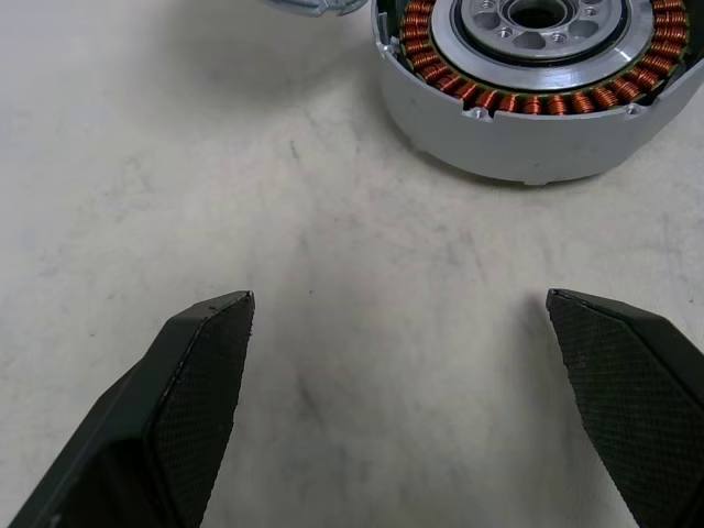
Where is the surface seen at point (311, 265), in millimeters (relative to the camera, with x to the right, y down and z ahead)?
(-9, 0, 102)

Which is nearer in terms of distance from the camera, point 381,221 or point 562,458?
point 562,458

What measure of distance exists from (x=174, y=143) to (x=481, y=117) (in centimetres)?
8.7

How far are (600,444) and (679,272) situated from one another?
39 millimetres

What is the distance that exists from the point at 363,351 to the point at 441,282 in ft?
0.077

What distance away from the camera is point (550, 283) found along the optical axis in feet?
0.300

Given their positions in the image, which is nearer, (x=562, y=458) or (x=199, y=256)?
(x=562, y=458)

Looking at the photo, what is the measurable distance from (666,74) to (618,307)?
0.169ft

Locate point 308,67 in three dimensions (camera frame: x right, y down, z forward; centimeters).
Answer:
(-1.3, -6.0, 12.9)

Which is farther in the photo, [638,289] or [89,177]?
[89,177]

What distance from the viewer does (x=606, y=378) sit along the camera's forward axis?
0.075 meters

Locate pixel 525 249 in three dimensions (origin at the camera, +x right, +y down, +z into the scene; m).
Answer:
(0.039, -0.004, 0.097)

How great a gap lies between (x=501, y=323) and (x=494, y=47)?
5.9 cm

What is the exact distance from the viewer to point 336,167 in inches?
4.51

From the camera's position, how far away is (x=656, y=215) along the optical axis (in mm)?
96

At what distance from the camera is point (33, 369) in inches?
3.89

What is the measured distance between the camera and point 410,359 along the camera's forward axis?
90mm

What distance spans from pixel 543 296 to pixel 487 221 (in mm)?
22

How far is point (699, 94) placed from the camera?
0.355 ft

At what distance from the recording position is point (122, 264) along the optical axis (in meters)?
0.110

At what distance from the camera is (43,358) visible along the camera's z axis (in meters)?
0.100
